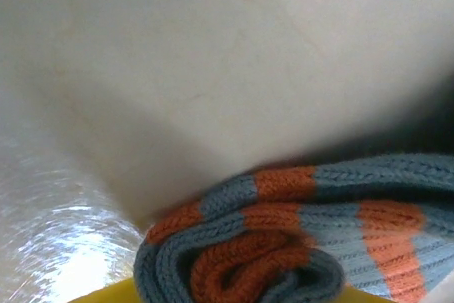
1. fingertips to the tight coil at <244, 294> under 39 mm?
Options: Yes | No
Yes
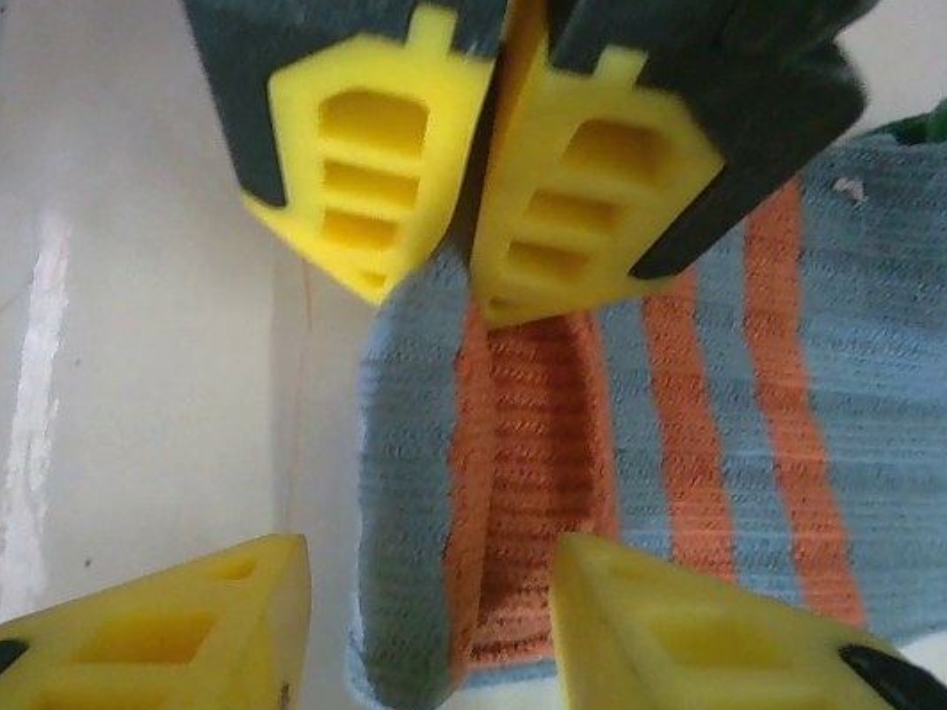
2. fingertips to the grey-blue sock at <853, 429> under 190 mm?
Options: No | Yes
Yes
